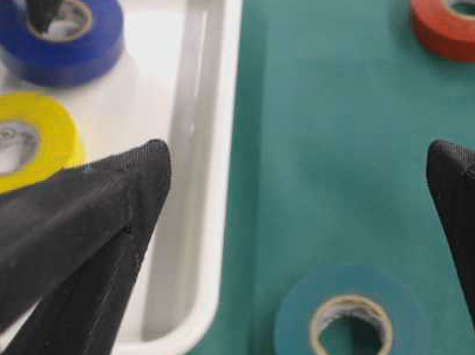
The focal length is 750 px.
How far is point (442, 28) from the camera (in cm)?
45.6
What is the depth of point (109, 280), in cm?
13.7
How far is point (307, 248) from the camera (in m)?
0.39
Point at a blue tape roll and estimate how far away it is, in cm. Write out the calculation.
Pixel: (336, 292)
Endpoints: (275, 324), (426, 322)
Size in pixels = √((426 - 275)² + (324 - 322)²) = 151 px
Actual size ≈ 7.0 cm
Distance from the camera = focal length × actual size / size in pixels = 750 × 7.0 / 151 = 34.8 cm
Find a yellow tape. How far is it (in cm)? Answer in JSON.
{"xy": [28, 128], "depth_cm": 41.4}
